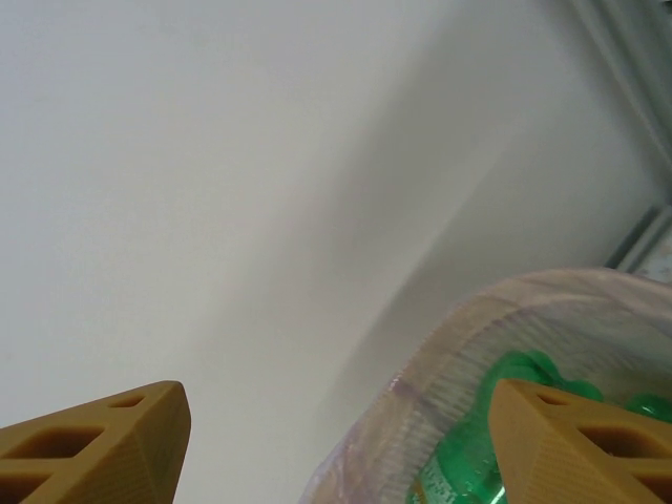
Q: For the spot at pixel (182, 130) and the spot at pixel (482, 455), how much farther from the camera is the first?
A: 8.6 cm
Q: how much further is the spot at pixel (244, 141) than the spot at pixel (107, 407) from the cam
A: 22.2 cm
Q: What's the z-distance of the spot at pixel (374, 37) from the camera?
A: 30.1 cm
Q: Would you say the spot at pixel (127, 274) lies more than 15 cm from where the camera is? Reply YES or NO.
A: YES
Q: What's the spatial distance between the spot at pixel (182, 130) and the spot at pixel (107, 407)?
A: 24.8 cm
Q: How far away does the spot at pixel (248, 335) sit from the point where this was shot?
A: 34.4 cm
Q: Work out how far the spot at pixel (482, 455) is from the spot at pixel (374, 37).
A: 27.9 cm
